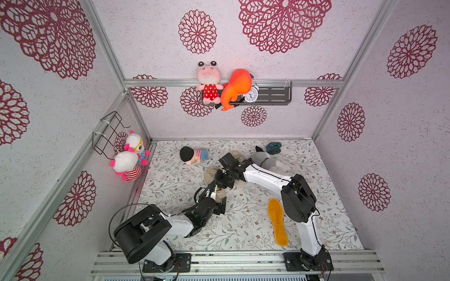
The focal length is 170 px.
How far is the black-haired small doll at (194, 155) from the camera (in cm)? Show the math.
True size: about 17.3 cm
Opposite edges: (179, 155), (208, 155)
Size in pixels = 208 - 179 = 29 px
Distance = focal length * true size / size in pixels = 170 * 17.3 / 29 = 101.4 cm
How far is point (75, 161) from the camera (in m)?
0.644
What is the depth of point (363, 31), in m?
0.784
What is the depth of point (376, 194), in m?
0.780
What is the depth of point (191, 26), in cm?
76.5
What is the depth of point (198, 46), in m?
0.826
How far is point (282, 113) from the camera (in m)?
1.135
